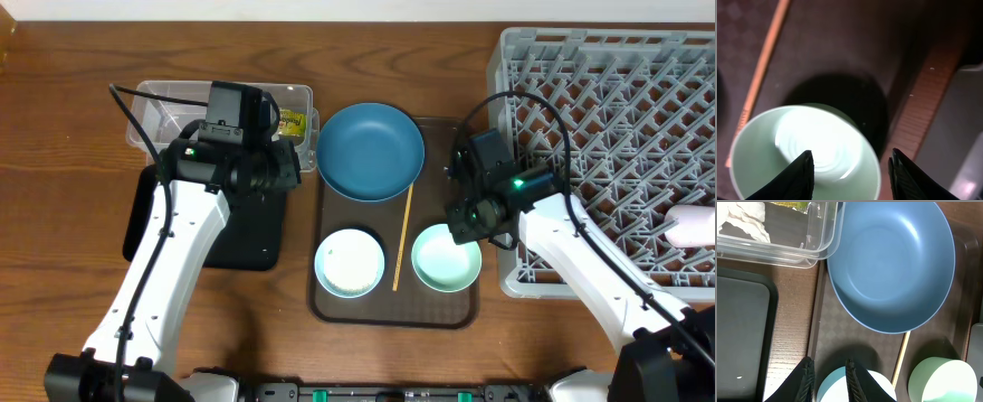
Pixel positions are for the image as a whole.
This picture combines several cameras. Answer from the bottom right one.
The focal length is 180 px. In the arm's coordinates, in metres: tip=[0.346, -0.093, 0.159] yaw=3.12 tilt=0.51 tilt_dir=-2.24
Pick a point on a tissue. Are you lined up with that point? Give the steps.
Tissue: at (744, 218)
Spot straight below the gripper: (789, 320)
Error right in the image ≈ -0.055 m
Error up in the image ≈ 0.125 m
Image right, in the arm's axes = (cos(yaw), sin(yaw)) = (cos(3.12), sin(3.12)) = (-1.000, 0.022)
Image up, in the arm's axes = (-sin(yaw), cos(yaw)) = (-0.022, -1.000)
Move = error right × image right + error up × image up = -0.055 × (-1.000, 0.022) + 0.125 × (-0.022, -1.000) = (0.052, -0.126) m
Goal = tip + move = (0.346, -0.093) + (0.052, -0.126) = (0.398, -0.219) m
Length of the move = √(0.052² + (-0.126)²) = 0.136 m
Lined up (within 0.02 m)? 0.136 ≥ 0.02, so no
